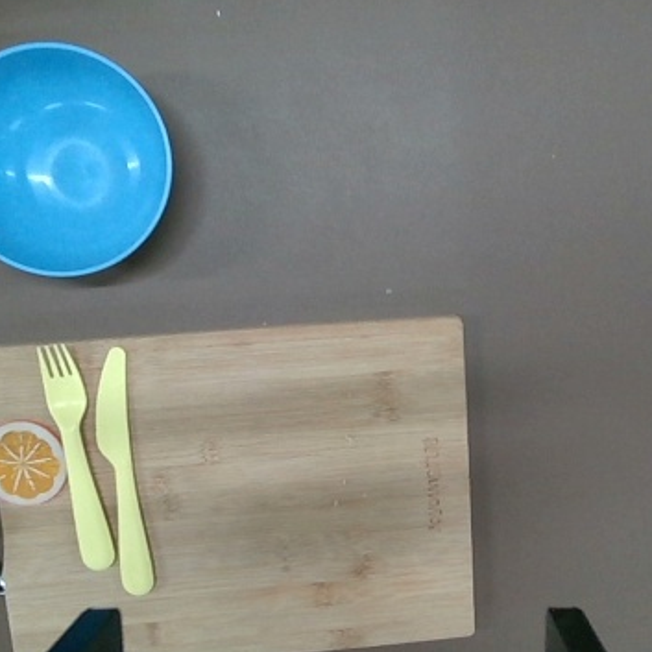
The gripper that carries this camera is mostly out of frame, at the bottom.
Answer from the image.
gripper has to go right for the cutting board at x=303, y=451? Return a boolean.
False
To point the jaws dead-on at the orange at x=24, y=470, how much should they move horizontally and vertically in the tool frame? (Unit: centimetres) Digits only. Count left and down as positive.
(22.9, 4.3)
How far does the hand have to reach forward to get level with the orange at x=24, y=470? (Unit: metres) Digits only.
0.310
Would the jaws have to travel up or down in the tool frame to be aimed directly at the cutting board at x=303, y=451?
down
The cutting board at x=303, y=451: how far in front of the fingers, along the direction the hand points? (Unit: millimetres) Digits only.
330
